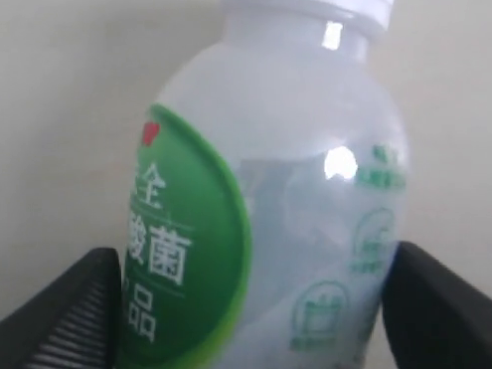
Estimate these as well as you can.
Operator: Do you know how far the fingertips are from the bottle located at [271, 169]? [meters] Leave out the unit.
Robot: 0.043
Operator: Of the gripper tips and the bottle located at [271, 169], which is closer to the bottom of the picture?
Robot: the gripper tips
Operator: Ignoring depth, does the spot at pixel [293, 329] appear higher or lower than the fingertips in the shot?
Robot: lower
